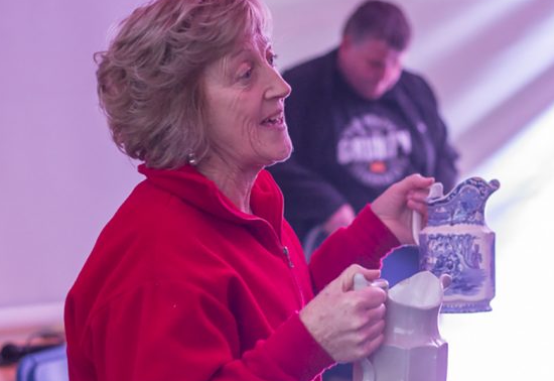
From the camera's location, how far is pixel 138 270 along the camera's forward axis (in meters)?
1.18

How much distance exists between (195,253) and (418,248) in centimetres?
51

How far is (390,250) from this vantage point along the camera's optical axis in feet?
5.46

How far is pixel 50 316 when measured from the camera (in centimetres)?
370

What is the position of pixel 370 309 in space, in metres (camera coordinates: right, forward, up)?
(0.11, 1.16, -0.14)

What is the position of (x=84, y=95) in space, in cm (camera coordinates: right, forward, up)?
(-69, 364, 34)

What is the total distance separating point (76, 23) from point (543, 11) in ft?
6.08

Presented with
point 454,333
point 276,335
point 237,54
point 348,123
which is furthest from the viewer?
point 454,333

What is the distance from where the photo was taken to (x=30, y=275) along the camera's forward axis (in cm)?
364

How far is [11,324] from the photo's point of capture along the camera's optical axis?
3.60m

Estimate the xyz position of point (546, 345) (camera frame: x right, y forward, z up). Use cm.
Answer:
(113, 410, -65)

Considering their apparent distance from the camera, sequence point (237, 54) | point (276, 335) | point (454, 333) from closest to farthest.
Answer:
point (276, 335) < point (237, 54) < point (454, 333)

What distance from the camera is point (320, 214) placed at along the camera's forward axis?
323cm

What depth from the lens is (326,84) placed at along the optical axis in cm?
349

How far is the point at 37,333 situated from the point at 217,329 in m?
2.35

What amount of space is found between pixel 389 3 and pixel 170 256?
7.80ft

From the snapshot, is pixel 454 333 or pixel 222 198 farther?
pixel 454 333

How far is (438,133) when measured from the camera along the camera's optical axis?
3.72 meters

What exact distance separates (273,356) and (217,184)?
1.07 feet

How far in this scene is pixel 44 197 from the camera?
361cm

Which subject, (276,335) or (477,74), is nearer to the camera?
(276,335)

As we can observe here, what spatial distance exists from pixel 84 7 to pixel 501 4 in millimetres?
1663
